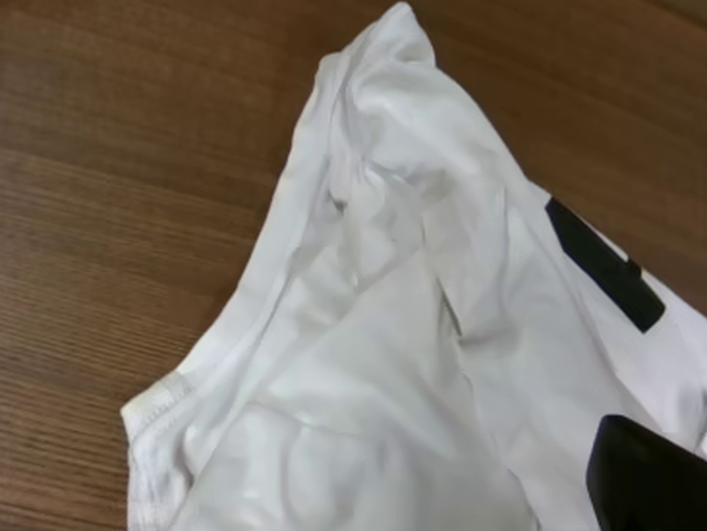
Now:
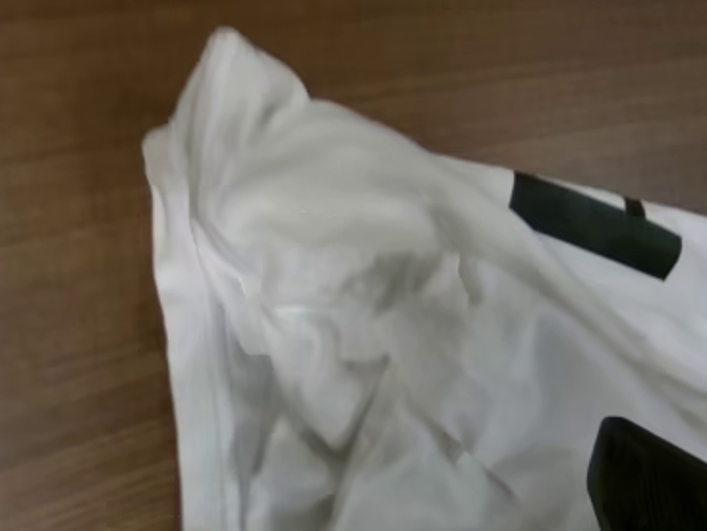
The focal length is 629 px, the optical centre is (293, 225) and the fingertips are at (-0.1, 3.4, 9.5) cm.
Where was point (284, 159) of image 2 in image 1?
[412, 81]
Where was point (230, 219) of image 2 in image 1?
[363, 98]
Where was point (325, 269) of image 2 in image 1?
[408, 154]
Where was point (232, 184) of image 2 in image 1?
[375, 76]
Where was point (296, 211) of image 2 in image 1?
[403, 117]
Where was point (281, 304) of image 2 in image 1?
[370, 165]
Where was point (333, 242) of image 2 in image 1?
[419, 144]
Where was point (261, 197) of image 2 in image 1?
[386, 97]
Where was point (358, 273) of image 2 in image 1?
[428, 170]
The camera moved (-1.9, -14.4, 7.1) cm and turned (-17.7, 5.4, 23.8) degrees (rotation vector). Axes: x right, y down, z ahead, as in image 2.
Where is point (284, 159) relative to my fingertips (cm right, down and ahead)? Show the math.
Match in image 1: (412, 81)
Lens distortion: small
With the camera's turn undone = (412, 81) rotated by (17.7, -5.4, -23.8) degrees = (245, -169)
Parallax in y = -169 - 159 = -328 px
Pixels from centre = -169 - 225 = -394 px
Depth = (focal length × move down - pixels from centre × move ahead) / parallax = (629 × (-14.4) - (-394) × 7.1) / (-328) = (-9057.6 - (-2797.4)) / (-328) = -6260.2 / (-328) = 19.1 cm
Right of the camera = (x - centre x) × depth / focal length = (284 - 293) × 19.1 / 629 = -0.3 cm
Down from the camera = (y - centre y) × depth / focal length = (159 - 225) × 19.1 / 629 = -2.0 cm
Offset = (right, down, depth) - fingertips = (-0.3, -2.0, 19.1) - (-0.1, 3.4, 9.5) = (-0.2, -5.4, 9.6) cm
If I closed now, would that point be between the fingertips? no
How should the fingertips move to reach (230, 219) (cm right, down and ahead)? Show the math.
Match in image 1: (363, 98)
Lens distortion: small
With the camera's turn undone = (363, 98) rotated by (17.7, -5.4, -23.8) degrees = (202, -127)
Parallax in y = -127 - 219 = -346 px
Pixels from centre = -127 - 225 = -352 px
Depth = (focal length × move down - pixels from centre × move ahead) / parallax = (629 × (-14.4) - (-352) × 7.1) / (-346) = (-9057.6 - (-2499.2)) / (-346) = -6558.4 / (-346) = 19.0 cm
Right of the camera = (x - centre x) × depth / focal length = (230 - 293) × 19.0 / 629 = -1.9 cm
Down from the camera = (y - centre y) × depth / focal length = (219 - 225) × 19.0 / 629 = -0.2 cm
Offset = (right, down, depth) - fingertips = (-1.9, -0.2, 19.0) - (-0.1, 3.4, 9.5) = (-1.8, -3.6, 9.5) cm
If I closed now, would that point be between the fingertips? no
